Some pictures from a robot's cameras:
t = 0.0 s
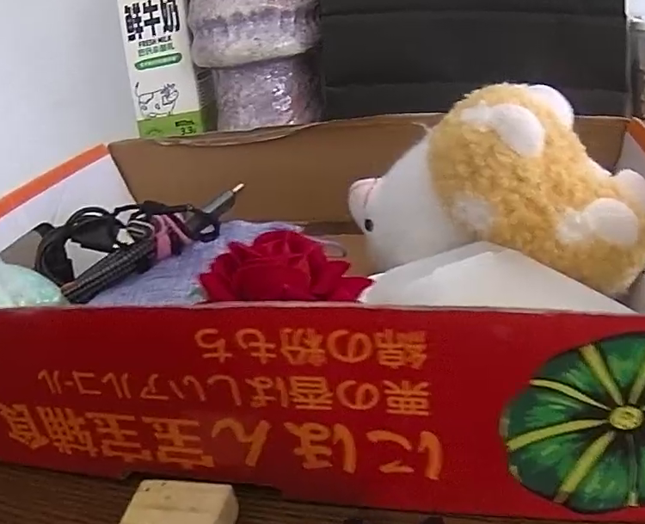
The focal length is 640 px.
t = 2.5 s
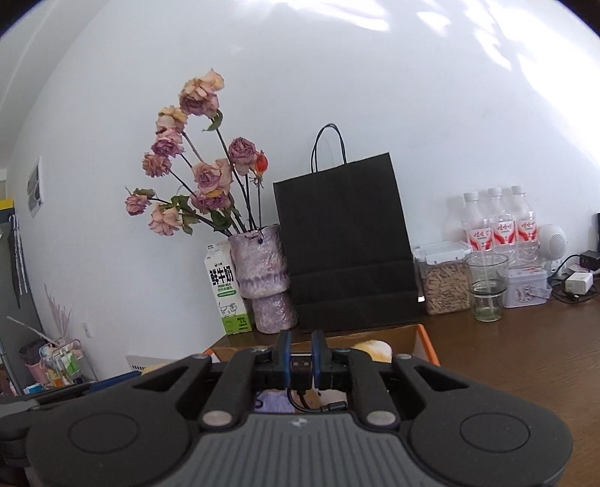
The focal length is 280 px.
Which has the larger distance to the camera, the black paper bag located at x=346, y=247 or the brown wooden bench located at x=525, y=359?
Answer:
The black paper bag.
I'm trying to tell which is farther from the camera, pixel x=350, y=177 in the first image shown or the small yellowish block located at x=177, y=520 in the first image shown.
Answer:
Pixel x=350, y=177 in the first image shown.
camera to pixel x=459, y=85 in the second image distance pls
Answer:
About 45.3 centimeters.
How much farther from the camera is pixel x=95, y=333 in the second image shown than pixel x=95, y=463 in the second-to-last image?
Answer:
98.2 centimeters.
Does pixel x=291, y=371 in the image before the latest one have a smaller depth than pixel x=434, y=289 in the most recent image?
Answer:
Yes.
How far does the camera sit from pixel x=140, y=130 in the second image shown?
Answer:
About 75.6 centimeters.
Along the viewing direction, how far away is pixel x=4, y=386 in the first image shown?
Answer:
About 19.5 centimeters.
